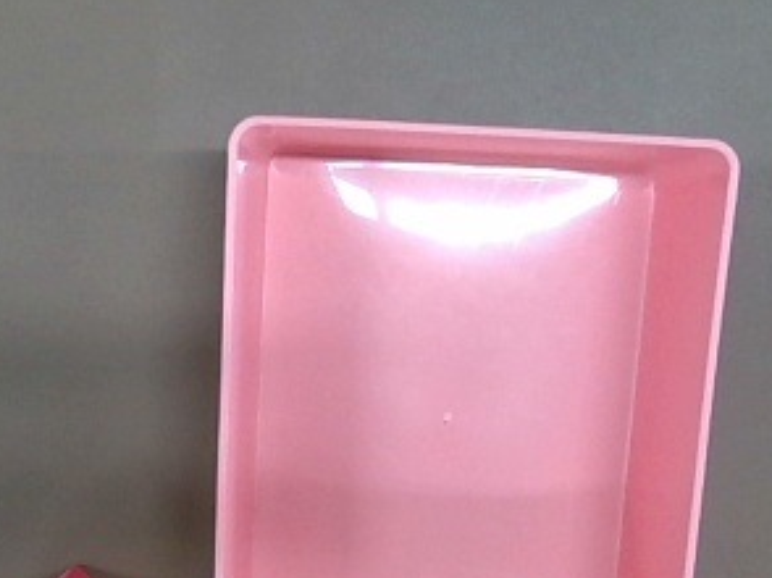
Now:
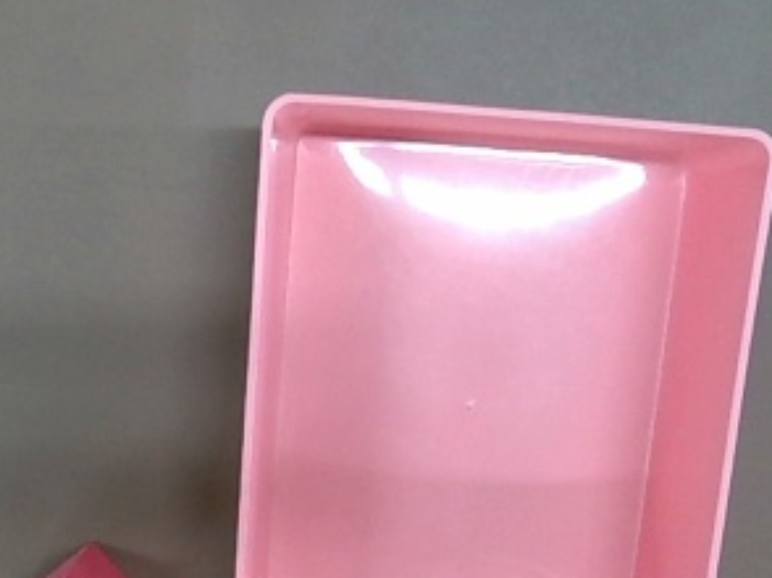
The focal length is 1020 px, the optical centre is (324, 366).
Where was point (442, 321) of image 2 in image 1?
[417, 337]
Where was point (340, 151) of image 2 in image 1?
[310, 170]
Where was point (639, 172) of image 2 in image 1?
[608, 184]
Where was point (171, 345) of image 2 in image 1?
[149, 367]
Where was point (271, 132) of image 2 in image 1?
[238, 154]
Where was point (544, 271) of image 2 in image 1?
[517, 285]
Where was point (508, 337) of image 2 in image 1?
[482, 351]
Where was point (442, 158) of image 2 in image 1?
[412, 176]
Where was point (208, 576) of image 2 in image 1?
out of view
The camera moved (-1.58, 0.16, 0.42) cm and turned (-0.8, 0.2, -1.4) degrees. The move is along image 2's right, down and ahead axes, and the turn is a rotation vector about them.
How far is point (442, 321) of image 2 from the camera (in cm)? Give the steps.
Match in image 1: (417, 337)
Lens distortion: small
With the camera's turn undone = (417, 337) rotated by (0.8, -0.2, 1.4) degrees = (414, 325)
Disparity in x = 414 - 442 = -28 px
Pixels from centre = 414 - 324 = 90 px
Depth = (focal length · move right - pixels from centre · move ahead) / disparity = (1020 · (-1.58) - 90 · 0.42) / (-28) = (-1611.6 - 37.8) / (-28) = -1649.4 / (-28) = 58.9 cm
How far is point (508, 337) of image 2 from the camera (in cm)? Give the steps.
Match in image 1: (482, 351)
Lens distortion: small
With the camera's turn undone = (482, 351) rotated by (0.8, -0.2, 1.4) degrees = (479, 341)
Disparity in x = 479 - 508 = -29 px
Pixels from centre = 479 - 324 = 155 px
Depth = (focal length · move right - pixels from centre · move ahead) / disparity = (1020 · (-1.58) - 155 · 0.42) / (-29) = (-1611.6 - 65.1) / (-29) = -1676.7 / (-29) = 57.8 cm
